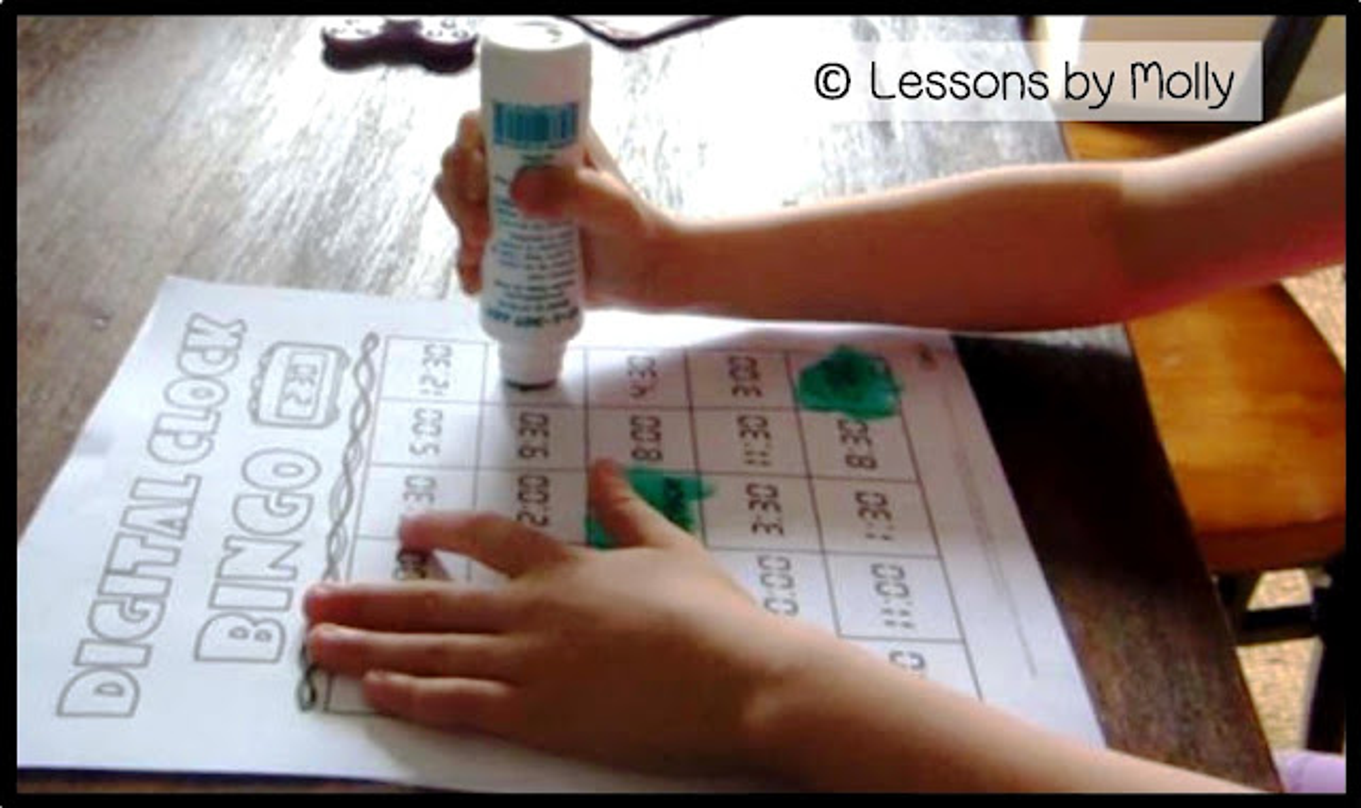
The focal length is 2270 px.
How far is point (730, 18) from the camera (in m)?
0.988
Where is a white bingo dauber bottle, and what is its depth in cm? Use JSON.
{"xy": [513, 143], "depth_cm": 67.7}
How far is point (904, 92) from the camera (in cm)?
92.4
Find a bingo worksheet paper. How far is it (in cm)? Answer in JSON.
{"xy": [434, 424], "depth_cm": 69.8}
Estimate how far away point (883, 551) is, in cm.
65.8
